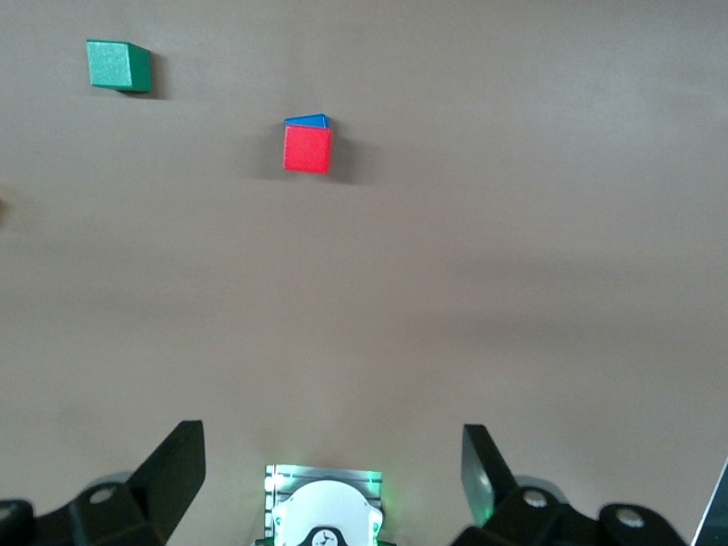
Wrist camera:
How wide does the hand have to open to take the red block? [inches]
2.0 in
I'd like to know the distance between the red block at (x=307, y=148) and the blue cube at (x=307, y=121). [inches]
2.1 in
